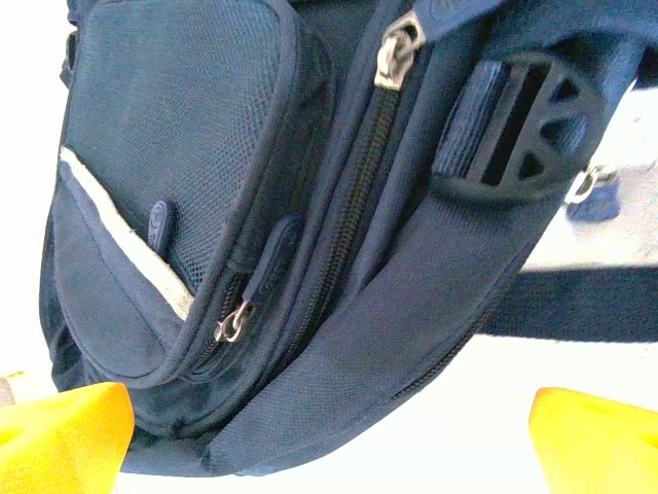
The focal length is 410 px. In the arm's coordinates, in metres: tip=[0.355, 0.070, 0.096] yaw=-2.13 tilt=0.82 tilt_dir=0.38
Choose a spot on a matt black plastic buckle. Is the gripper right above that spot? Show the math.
Matt black plastic buckle: pixel (519, 129)
Going straight down, the gripper lands at: (379, 386)
Offset right in the image ≈ 0.036 m
Offset up in the image ≈ 0.061 m
Image right, in the arm's axes = (cos(yaw), sin(yaw)) = (cos(-2.13), sin(-2.13)) = (-0.531, -0.848)
Image up, in the arm's axes = (-sin(yaw), cos(yaw)) = (0.848, -0.531)
Move = offset right · image right + offset up · image up = 0.036 · (-0.531, -0.848) + 0.061 · (0.848, -0.531) = (0.033, -0.063) m
Goal = tip + move = (0.355, 0.070) + (0.033, -0.063) = (0.388, 0.007) m
Distance to move = √(0.033² + (-0.063)²) = 0.071 m
Lined up (within 0.02 m)? 0.071 ≥ 0.02, so no
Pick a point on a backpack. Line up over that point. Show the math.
Backpack: pixel (308, 257)
Going straight down, the gripper lands at: (379, 386)
Offset right in the image ≈ -0.023 m
Offset up in the image ≈ 0.034 m
Image right, in the arm's axes = (cos(yaw), sin(yaw)) = (cos(-2.13), sin(-2.13)) = (-0.531, -0.848)
Image up, in the arm's axes = (-sin(yaw), cos(yaw)) = (0.848, -0.531)
Move = offset right · image right + offset up · image up = -0.023 · (-0.531, -0.848) + 0.034 · (0.848, -0.531) = (0.041, 0.001) m
Goal = tip + move = (0.355, 0.070) + (0.041, 0.001) = (0.396, 0.071) m
Distance to move = √(0.041² + 0.001²) = 0.041 m
Lined up already (within 0.02 m)? 0.041 ≥ 0.02, so no
